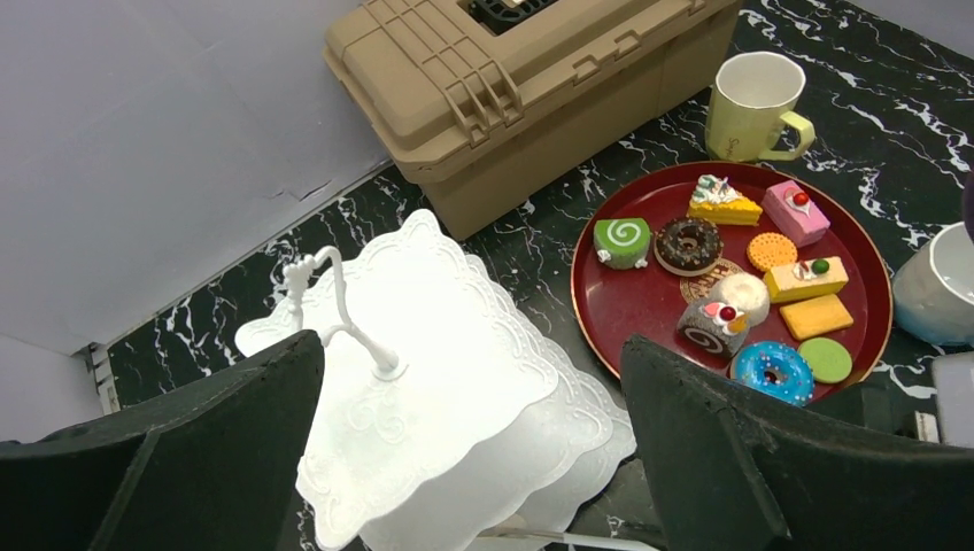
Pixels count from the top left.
Determine whether the blue donut at 768,366 lies to the left or right of the gripper fingers in image coordinates. Answer in JSON.

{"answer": "right"}

Express, in the camera's frame, the shift needed to bring the chocolate donut at 688,249 to the location of the dark red tray at 627,301: left/right, up/down, forward/back. Measure in centimeters. Count right and down and forward as positive. Answer in JSON.

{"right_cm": -5.9, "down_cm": 5.5, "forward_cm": 1.9}

Toward the blue donut at 768,366, does the chocolate donut at 688,249 need to move up or down in the image? Answer in JSON.

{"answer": "down"}

